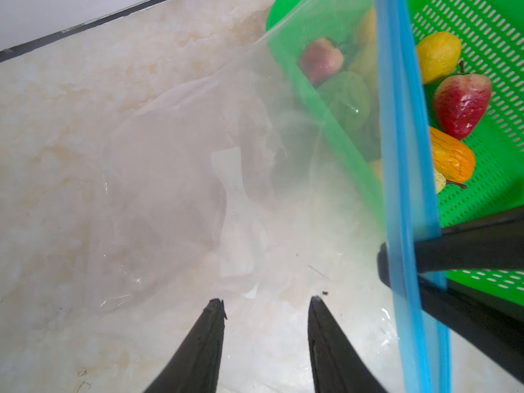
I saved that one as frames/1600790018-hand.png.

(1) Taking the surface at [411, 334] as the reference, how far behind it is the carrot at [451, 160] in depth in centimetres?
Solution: by 15.5 cm
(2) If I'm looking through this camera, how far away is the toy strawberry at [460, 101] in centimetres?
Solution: About 26.0 cm.
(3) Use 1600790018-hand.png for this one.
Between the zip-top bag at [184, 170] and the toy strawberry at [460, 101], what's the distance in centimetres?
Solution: That's roughly 36.1 cm.
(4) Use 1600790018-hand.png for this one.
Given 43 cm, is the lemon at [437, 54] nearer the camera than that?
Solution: Yes
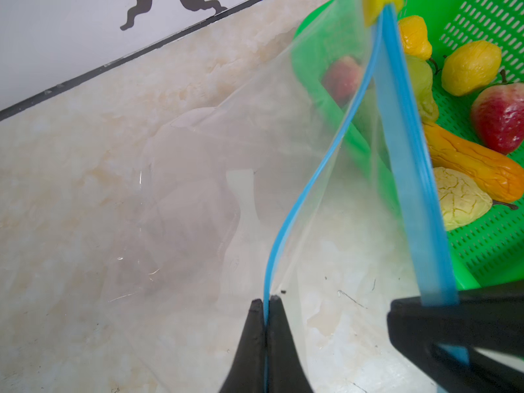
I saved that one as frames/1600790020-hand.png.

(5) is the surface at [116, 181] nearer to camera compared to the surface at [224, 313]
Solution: No
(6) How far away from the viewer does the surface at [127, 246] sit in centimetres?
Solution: The camera is 31.1 cm from the surface at [127, 246].
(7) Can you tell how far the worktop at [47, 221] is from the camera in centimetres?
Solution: I'd say 33.7 cm.
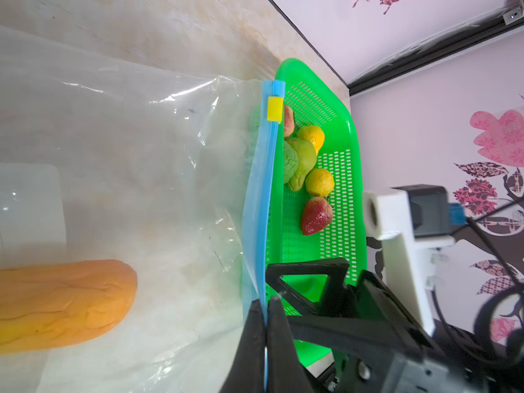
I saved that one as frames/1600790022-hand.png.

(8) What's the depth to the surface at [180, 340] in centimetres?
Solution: I'd say 25.1 cm.
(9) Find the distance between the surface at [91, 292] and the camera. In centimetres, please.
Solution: 15.9 cm or so.
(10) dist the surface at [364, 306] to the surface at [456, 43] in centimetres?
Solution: 77.0 cm
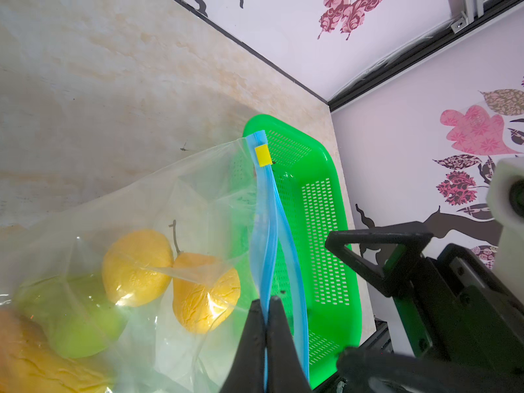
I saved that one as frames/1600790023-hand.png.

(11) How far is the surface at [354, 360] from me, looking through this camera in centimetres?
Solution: The depth is 10.6 cm.
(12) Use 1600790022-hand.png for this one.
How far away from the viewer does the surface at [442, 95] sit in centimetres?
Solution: I'd estimate 60.4 cm.
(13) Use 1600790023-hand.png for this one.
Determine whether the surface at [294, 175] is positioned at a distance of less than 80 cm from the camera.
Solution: Yes
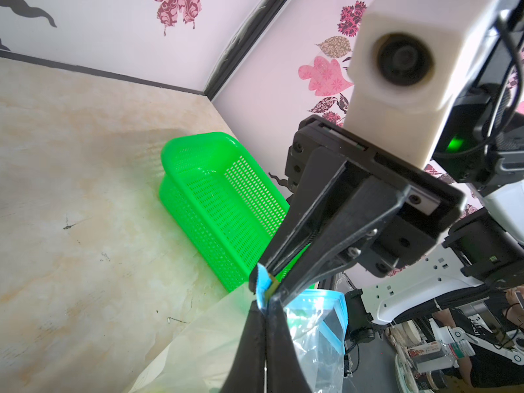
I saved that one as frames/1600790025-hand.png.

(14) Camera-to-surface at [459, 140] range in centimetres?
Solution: The depth is 17.5 cm.
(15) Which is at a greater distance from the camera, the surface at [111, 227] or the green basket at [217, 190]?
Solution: Looks like the green basket at [217, 190].
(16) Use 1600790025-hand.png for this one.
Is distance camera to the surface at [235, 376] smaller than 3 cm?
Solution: No
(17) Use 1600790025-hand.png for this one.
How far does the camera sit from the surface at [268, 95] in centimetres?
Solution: Close to 76.6 cm.
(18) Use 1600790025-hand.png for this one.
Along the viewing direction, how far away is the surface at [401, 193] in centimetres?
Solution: Around 10.9 cm.
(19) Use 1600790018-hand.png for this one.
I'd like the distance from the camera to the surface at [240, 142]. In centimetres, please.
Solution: Depth: 31.0 cm.
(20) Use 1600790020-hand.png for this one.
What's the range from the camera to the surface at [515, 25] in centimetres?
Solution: Looks like 23.9 cm.
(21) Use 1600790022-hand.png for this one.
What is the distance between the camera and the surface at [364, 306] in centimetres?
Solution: Roughly 16.7 cm.
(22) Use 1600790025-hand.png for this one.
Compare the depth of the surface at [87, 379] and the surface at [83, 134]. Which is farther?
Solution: The more distant is the surface at [83, 134].
